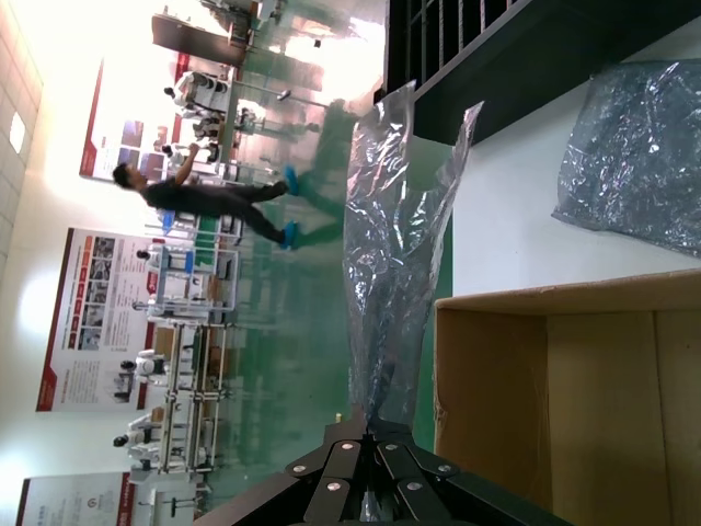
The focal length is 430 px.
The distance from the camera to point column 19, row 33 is 221 in.
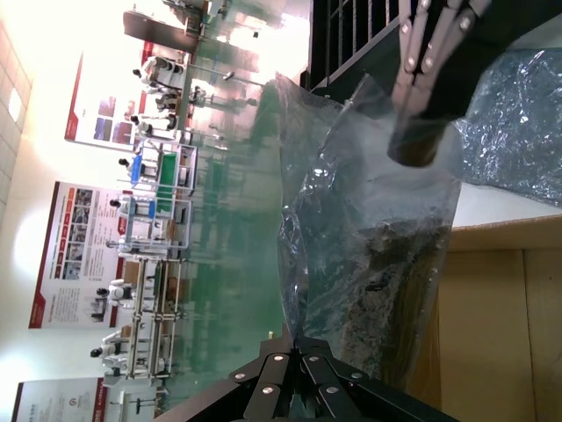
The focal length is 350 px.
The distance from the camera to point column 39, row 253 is 241 in.
